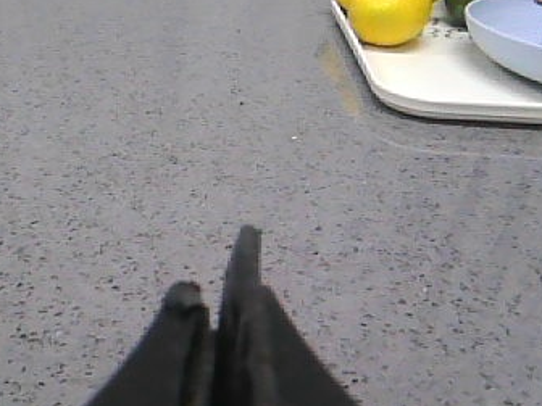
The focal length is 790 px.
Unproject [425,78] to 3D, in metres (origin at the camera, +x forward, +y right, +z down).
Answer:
(0.518, 0.100, -0.082)

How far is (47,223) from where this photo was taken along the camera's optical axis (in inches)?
12.19

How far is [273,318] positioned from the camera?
4.19 inches

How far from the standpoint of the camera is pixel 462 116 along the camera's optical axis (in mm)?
443

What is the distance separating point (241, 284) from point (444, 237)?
22.3cm

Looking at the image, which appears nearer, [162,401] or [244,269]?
[162,401]

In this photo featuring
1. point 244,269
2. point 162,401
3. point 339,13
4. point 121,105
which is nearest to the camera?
point 162,401

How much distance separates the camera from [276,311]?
0.109 metres

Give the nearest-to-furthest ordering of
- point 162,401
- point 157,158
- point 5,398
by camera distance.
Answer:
point 162,401
point 5,398
point 157,158

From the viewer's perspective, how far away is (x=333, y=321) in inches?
10.59

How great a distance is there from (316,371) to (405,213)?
0.255 meters

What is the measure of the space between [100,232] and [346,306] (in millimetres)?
100

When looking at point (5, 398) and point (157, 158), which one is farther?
point (157, 158)

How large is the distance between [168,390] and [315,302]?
7.61 inches

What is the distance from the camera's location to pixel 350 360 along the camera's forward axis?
25.2 cm

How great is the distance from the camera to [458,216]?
1.132ft

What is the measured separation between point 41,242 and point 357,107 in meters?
0.223

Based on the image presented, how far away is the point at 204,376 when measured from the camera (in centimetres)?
10.4

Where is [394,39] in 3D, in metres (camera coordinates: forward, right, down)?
(0.543, 0.085, -0.112)

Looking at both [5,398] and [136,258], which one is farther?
[136,258]

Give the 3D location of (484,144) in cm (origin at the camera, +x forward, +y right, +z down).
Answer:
(42.4, 11.3, -3.1)

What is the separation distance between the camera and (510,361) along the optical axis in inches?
10.18

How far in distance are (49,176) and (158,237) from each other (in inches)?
2.85
